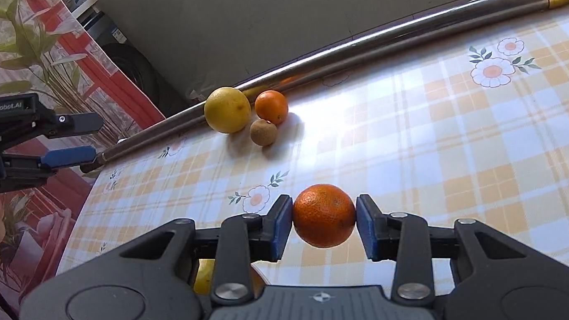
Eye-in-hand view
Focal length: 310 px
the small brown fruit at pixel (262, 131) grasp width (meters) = 0.03
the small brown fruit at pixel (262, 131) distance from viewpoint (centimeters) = 31
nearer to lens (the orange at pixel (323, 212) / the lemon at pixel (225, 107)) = orange
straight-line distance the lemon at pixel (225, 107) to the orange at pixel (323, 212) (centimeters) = 25
